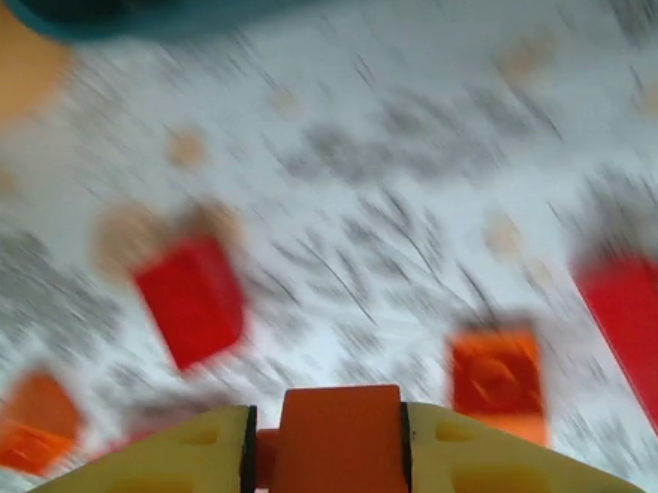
The surface at (268,356) sits 24.8 cm from the camera.
The distance separating the surface at (580,471) and the surface at (159,94) is roughly 22.5 cm.
The z-distance from the camera to the surface at (159,94) is 24.8 cm.
The camera sees the surface at (482,61) at a depth of 21.0 cm.
As the crow flies, the surface at (598,377) to the surface at (311,281) is 11.2 cm.
A straight line from the surface at (313,169) to the surface at (268,356) would be 8.1 cm long.
